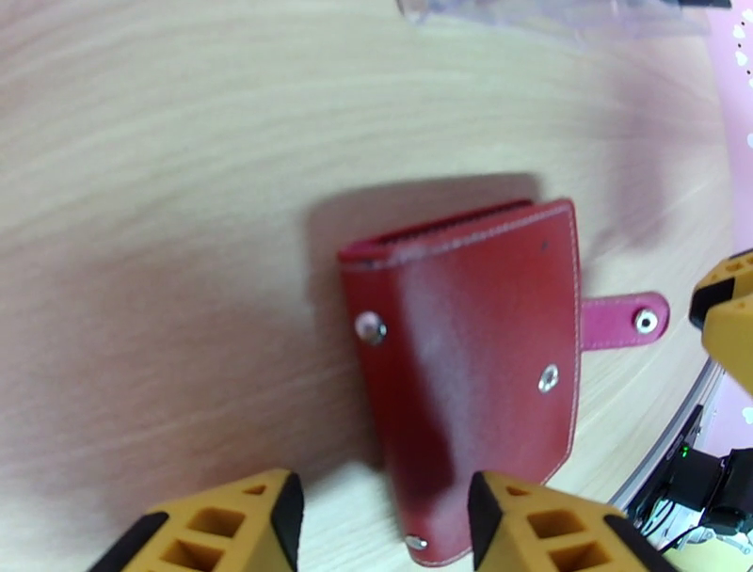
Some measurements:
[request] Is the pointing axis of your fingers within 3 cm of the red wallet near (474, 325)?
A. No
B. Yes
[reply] A
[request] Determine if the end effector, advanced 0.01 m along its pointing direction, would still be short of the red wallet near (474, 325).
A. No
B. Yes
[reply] B
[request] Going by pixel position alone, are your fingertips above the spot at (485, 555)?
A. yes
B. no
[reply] A
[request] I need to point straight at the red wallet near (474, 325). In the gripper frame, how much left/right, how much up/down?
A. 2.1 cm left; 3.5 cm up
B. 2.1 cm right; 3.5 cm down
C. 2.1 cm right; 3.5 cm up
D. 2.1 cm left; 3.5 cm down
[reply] C
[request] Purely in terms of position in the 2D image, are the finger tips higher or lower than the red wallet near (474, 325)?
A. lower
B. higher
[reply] A
